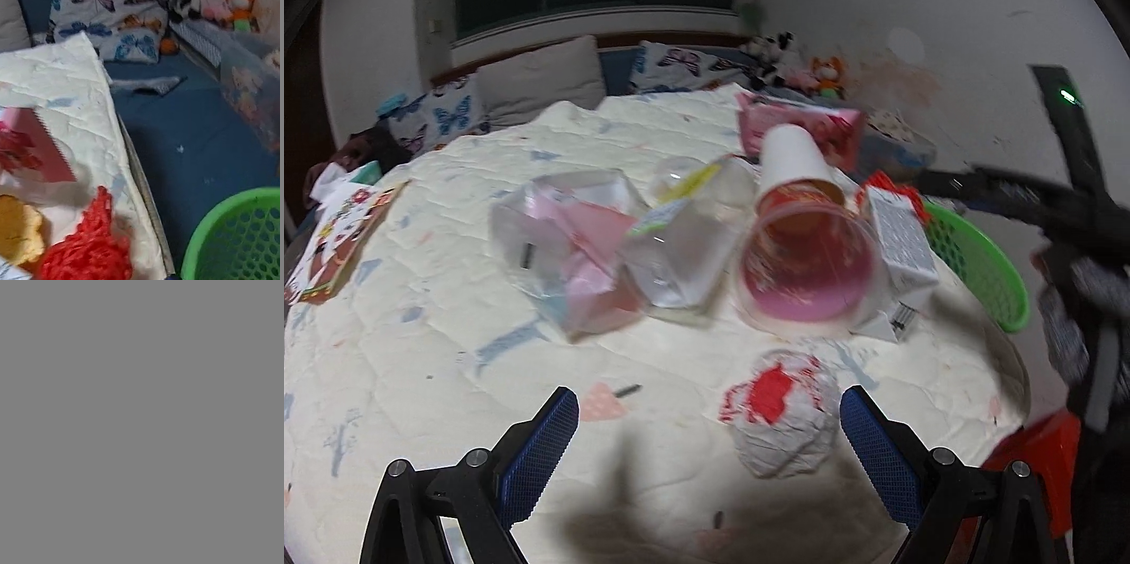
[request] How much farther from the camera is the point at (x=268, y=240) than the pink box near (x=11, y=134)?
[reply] 0.186 m.
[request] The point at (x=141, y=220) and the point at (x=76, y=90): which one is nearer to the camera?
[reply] The point at (x=141, y=220).
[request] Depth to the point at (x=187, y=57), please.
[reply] 1.491 m.
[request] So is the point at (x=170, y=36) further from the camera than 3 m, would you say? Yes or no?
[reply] No.
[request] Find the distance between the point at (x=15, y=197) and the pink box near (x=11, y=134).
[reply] 0.076 m.
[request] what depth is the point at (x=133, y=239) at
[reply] 0.228 m.
